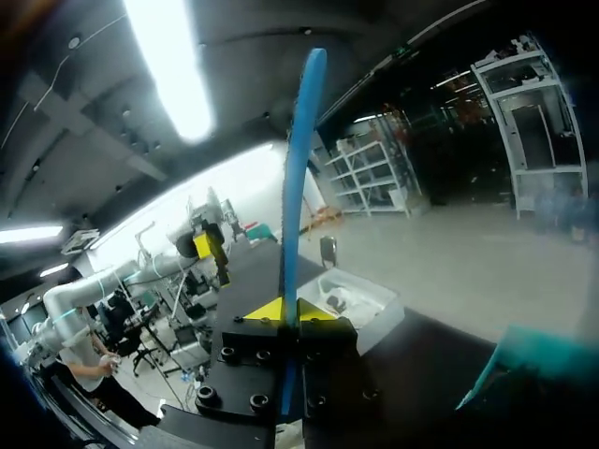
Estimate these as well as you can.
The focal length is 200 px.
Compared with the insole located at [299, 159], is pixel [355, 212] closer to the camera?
No

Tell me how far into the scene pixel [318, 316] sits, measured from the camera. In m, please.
0.091 m

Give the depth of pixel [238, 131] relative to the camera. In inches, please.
177.6 in

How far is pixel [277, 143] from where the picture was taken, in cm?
489.7 cm

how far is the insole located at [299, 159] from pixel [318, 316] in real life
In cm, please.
7.4 cm

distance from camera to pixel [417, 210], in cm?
289.1 cm

